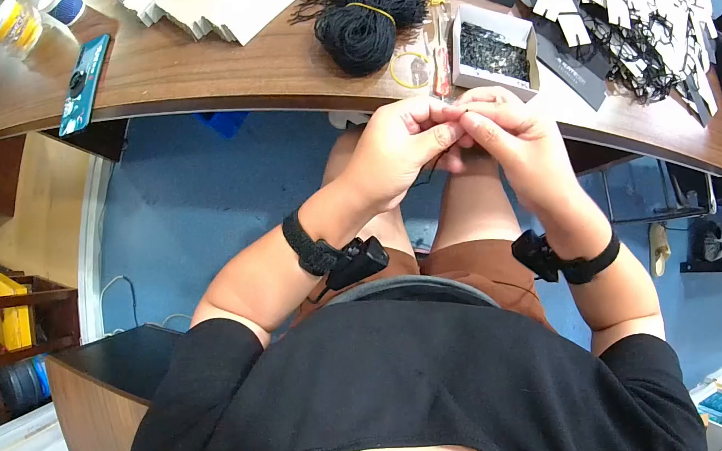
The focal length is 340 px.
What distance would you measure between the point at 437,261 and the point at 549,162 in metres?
0.323

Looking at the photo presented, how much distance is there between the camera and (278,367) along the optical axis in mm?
217

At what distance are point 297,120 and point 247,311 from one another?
90.6 cm

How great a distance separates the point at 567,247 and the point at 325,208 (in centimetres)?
22.0

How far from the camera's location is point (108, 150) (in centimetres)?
103.2

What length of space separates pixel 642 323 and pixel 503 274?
25.0 cm

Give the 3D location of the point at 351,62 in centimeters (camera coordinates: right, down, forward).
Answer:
(-1.2, -16.2, 30.8)

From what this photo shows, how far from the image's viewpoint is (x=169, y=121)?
1.062m

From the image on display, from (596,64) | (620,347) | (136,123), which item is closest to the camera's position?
(620,347)

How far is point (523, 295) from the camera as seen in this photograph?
0.480m

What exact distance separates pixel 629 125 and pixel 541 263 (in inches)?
10.00

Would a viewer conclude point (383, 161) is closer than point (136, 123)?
Yes

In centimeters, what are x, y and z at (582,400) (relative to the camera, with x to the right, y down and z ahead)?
(14.8, 12.3, 17.1)

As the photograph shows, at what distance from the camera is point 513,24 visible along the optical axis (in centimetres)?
33.8

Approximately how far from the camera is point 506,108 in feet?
0.782

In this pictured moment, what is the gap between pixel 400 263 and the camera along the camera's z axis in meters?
0.522

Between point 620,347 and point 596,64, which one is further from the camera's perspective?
point 596,64

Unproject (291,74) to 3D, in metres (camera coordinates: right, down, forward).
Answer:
(-0.080, -0.166, 0.342)

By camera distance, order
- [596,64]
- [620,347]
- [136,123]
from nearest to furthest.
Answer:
[620,347]
[596,64]
[136,123]

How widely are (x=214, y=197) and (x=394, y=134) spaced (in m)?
1.020

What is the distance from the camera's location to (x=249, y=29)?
331mm

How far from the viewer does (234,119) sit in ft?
3.591
